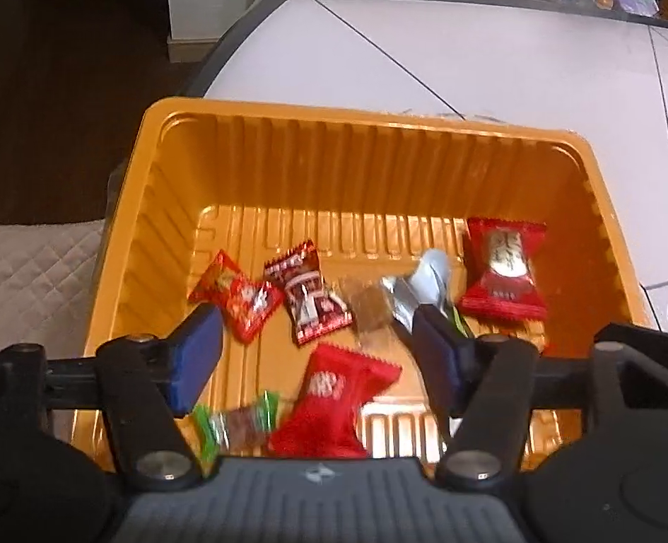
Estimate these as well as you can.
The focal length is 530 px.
What's the depth of the point at (360, 355) in this frame (cm)?
Approx. 28.3 cm.
What is the range offset of the point at (32, 163) behind the point at (605, 152) (cm)?
Approx. 79.7 cm.
is the point at (293, 423) nearer to camera compared to the point at (107, 1)
Yes.
From the point at (487, 99), how far is the point at (360, 355) (cm)?
Approx. 25.8 cm.
From the camera, how far is the point at (487, 99) (cm)?
Approx. 41.5 cm.
distance from camera to the point at (101, 170) (cm)?
Approx. 121.7 cm.
